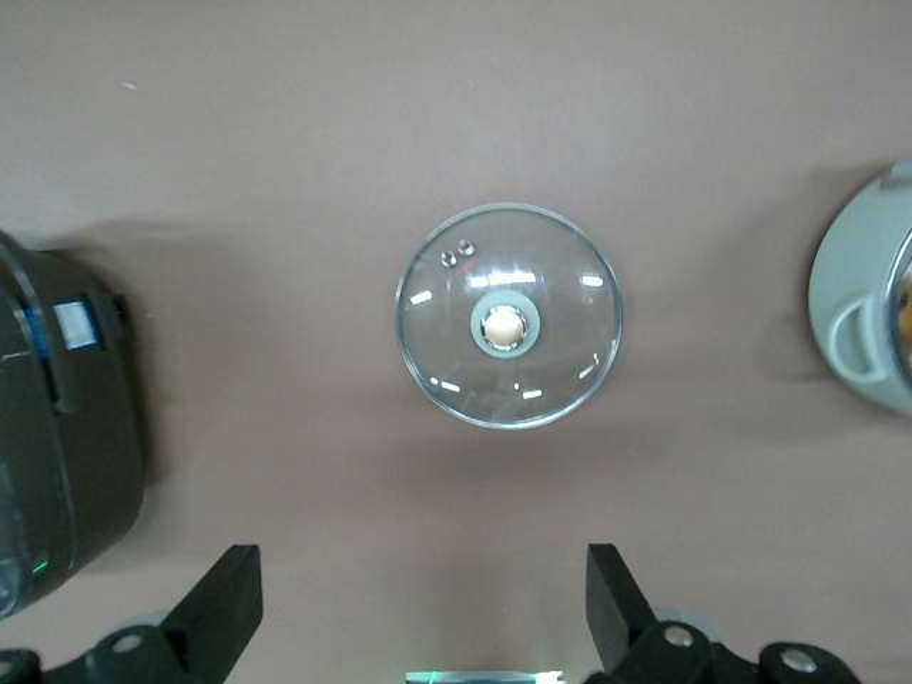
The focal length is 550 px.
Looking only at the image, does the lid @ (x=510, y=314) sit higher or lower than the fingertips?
Higher.
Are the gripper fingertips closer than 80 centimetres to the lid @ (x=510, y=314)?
Yes.
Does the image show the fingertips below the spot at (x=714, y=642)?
No.
